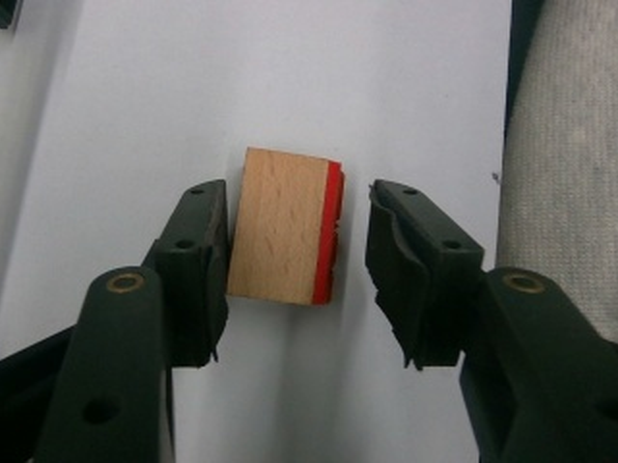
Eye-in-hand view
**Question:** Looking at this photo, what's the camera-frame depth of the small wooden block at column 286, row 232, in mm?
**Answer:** 100 mm.

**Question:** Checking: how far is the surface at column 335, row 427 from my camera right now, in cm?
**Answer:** 11.0 cm.

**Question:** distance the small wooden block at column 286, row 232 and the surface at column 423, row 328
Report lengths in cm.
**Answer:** 3.8 cm.

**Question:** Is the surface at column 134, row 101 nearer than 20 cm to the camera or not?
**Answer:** Yes.

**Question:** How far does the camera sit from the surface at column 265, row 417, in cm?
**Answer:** 10.7 cm.

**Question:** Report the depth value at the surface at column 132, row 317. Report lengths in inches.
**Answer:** 2.3 in.

